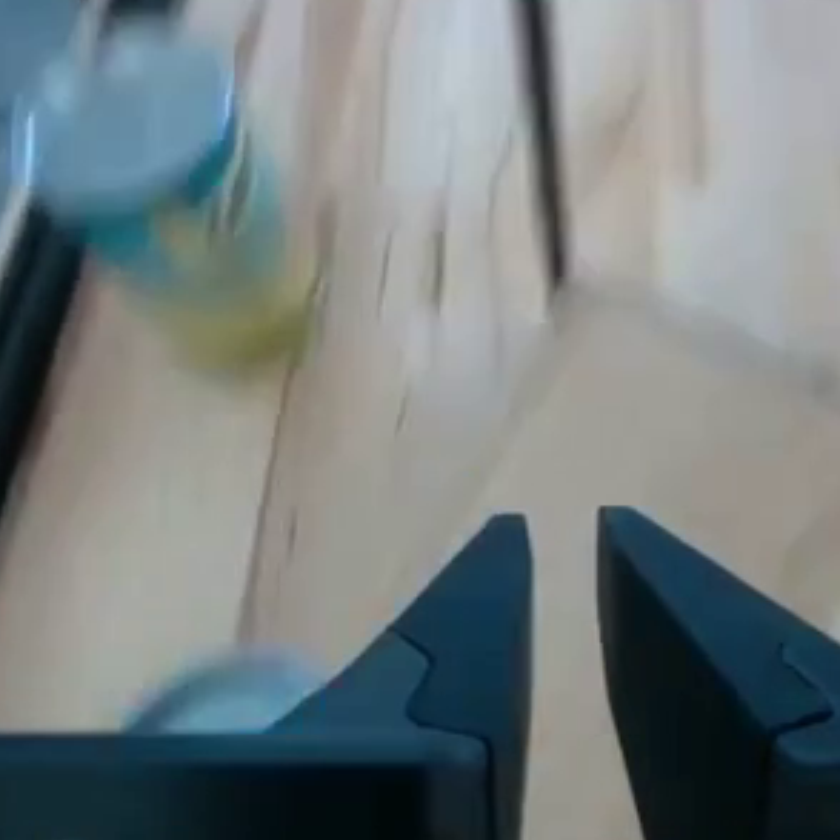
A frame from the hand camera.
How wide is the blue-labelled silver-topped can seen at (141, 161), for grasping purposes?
approximately 2.3 inches

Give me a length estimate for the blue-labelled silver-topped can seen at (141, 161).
approximately 4.4 inches

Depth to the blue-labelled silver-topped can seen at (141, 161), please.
approximately 10.3 inches

